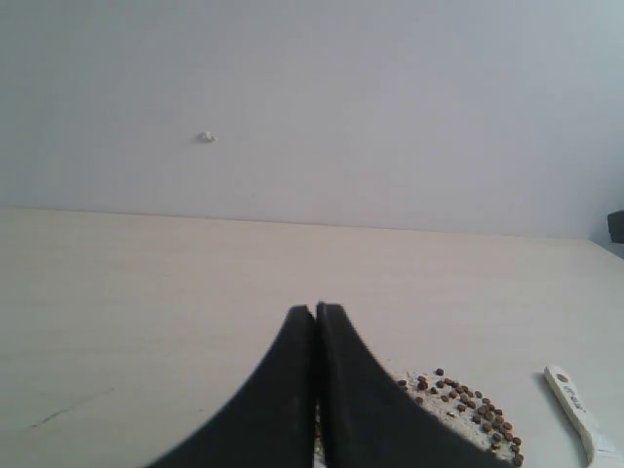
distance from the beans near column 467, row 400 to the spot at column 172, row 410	28.1 centimetres.
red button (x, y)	Not in frame.
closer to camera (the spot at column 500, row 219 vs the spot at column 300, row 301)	The spot at column 300, row 301.
